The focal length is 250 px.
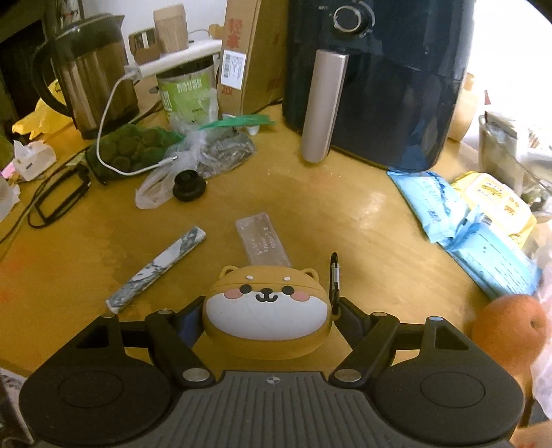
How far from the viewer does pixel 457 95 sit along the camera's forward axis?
222 millimetres

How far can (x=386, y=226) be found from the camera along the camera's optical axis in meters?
0.264

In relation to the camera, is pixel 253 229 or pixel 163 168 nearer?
pixel 253 229

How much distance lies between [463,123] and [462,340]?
496 mm

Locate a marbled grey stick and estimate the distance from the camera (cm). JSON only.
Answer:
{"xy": [155, 267], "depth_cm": 22.3}

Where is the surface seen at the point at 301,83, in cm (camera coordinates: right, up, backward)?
(3.8, 21.0, -30.3)

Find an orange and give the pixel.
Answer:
[507,327]

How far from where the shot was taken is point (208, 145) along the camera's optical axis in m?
0.315

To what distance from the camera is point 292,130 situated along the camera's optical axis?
387 mm

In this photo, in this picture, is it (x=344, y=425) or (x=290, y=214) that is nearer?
(x=344, y=425)

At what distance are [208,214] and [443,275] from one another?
10.23 inches

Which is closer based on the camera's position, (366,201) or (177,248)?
(177,248)

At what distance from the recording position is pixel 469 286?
0.214m

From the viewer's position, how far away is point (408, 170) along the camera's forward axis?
0.302 metres

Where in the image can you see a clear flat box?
(262, 240)

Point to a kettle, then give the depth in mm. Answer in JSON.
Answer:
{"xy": [90, 76], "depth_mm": 335}

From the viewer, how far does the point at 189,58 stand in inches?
12.02

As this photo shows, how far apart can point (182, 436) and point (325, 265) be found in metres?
0.211

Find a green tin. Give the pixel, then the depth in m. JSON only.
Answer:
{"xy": [188, 93], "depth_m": 0.343}

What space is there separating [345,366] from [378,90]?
28.8cm

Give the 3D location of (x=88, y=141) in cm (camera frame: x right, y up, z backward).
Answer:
(-39.0, 20.7, -41.7)

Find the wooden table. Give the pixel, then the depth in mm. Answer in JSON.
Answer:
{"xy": [345, 214], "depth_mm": 275}

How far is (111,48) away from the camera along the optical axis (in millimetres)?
321
